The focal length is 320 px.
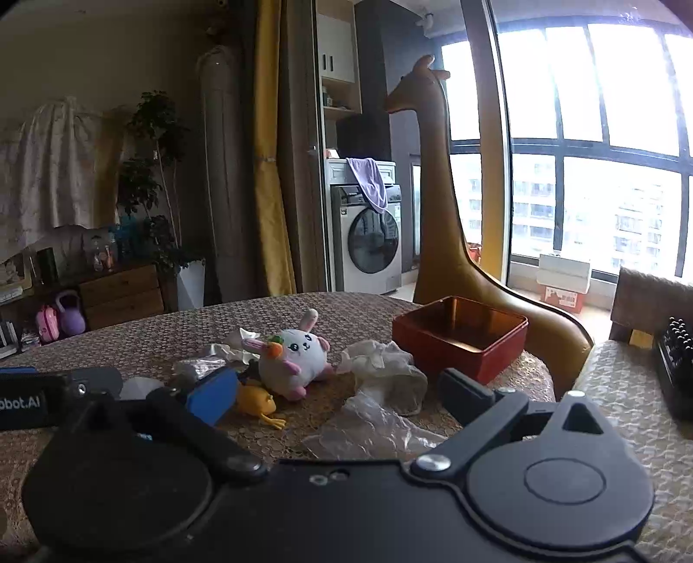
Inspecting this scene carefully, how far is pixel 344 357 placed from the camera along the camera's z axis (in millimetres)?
477

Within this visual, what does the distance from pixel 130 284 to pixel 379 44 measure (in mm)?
2436

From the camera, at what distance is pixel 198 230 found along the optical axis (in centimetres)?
187.1

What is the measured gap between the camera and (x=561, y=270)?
1812mm

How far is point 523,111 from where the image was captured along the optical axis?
1.891 m

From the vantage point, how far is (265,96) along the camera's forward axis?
1.519 m

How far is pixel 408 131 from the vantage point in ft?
7.497

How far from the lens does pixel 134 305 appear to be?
5.142 feet

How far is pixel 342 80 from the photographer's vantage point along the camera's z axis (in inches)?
83.91

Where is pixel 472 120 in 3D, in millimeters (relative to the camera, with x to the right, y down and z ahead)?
(1157, -1532, 2345)

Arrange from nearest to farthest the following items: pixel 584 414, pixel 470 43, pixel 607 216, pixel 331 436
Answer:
pixel 584 414
pixel 331 436
pixel 470 43
pixel 607 216

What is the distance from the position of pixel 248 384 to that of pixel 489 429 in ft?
1.268

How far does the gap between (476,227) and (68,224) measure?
3.074m

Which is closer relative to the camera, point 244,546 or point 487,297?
point 244,546

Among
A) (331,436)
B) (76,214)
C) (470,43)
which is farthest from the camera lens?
(76,214)

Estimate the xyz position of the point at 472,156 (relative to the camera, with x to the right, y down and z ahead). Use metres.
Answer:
(1.154, -1.212, 2.457)

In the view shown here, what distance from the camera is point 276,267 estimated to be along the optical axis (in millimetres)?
1827

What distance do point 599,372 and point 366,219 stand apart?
1768 mm

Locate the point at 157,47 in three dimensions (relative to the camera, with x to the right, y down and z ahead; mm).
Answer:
(-1207, -1636, 1382)

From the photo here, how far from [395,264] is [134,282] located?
5.781 feet

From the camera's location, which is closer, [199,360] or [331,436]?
[331,436]

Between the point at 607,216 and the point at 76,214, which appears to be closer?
the point at 76,214

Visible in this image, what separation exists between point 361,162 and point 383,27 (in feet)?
4.160
